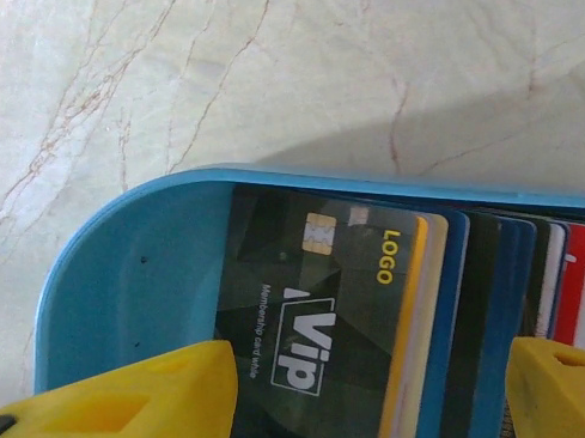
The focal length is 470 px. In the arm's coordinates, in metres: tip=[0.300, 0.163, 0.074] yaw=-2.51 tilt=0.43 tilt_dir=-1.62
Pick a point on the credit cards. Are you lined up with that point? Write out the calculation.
Credit cards: at (347, 321)
Going straight down, the gripper lands at: (330, 296)
Offset right in the picture ≈ 0.005 m
Offset up in the picture ≈ -0.007 m
Picture right, in the arm's axes = (cos(yaw), sin(yaw)) = (cos(-2.51), sin(-2.51)) = (-0.807, -0.590)
Picture up, in the arm's axes = (-sin(yaw), cos(yaw)) = (0.590, -0.807)
Move = offset right * picture right + offset up * picture up = 0.005 * (-0.807, -0.590) + (-0.007) * (0.590, -0.807) = (-0.008, 0.003) m
New position = tip + move = (0.300, 0.163) + (-0.008, 0.003) = (0.292, 0.166) m
Length of the move = sqrt((-0.008)^2 + 0.003^2) = 0.009 m
Lined up (within 0.02 m)? 0.009 < 0.02, so yes
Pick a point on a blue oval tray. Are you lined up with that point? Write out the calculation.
Blue oval tray: at (120, 262)
Going straight down, the gripper lands at: (330, 296)
Offset right in the picture ≈ -0.056 m
Offset up in the picture ≈ 0.011 m
Picture right, in the arm's axes = (cos(yaw), sin(yaw)) = (cos(-2.51), sin(-2.51)) = (-0.807, -0.590)
Picture up, in the arm's axes = (-sin(yaw), cos(yaw)) = (0.590, -0.807)
Move = offset right * picture right + offset up * picture up = -0.056 * (-0.807, -0.590) + 0.011 * (0.590, -0.807) = (0.052, 0.024) m
New position = tip + move = (0.300, 0.163) + (0.052, 0.024) = (0.352, 0.187) m
Length of the move = sqrt(0.052^2 + 0.024^2) = 0.057 m
Lined up (within 0.02 m)? 0.057 >= 0.02, so no
